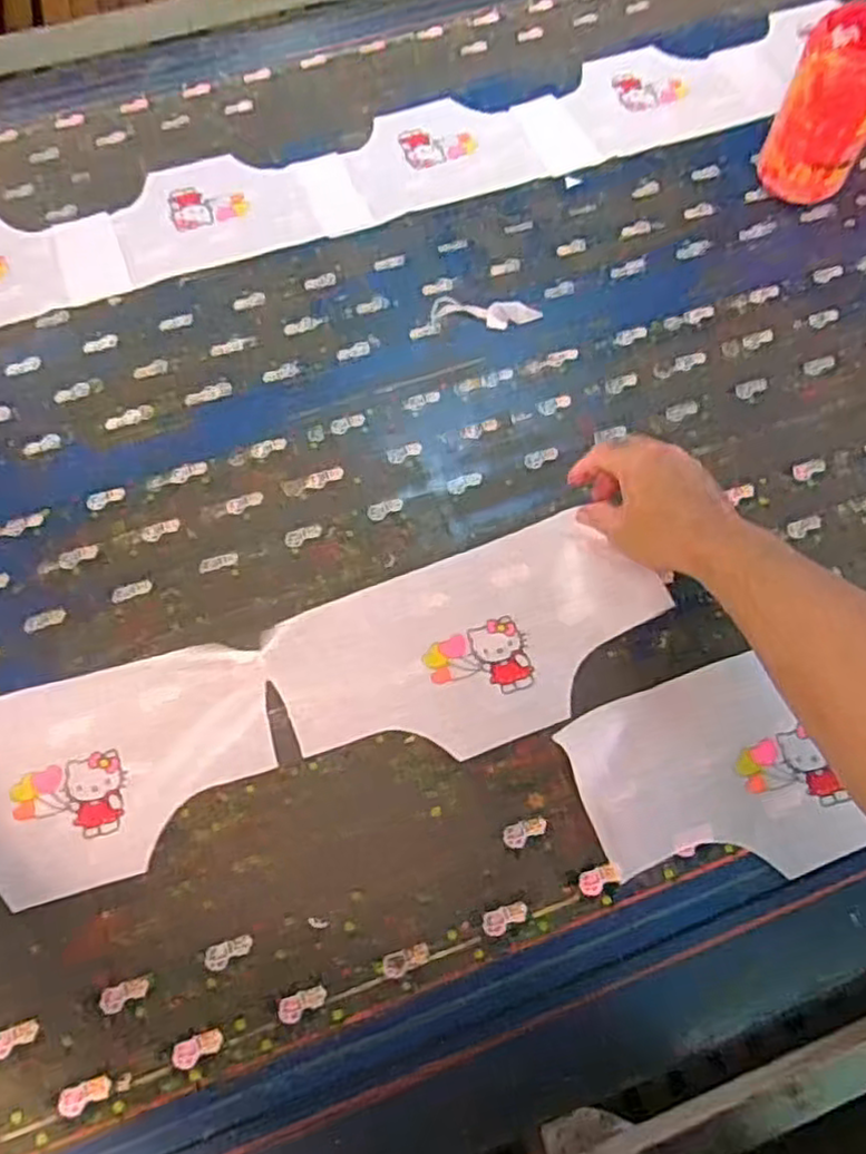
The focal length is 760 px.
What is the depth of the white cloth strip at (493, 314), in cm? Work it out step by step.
Opposite edges: (430, 311), (542, 318)
True size ≈ 11.2 cm
Size in pixels = √((542 - 430)² + (318 - 311)²) = 112 px
Depth = focal length × true size / size in pixels = 760 × 11.2 / 112 = 76.0 cm
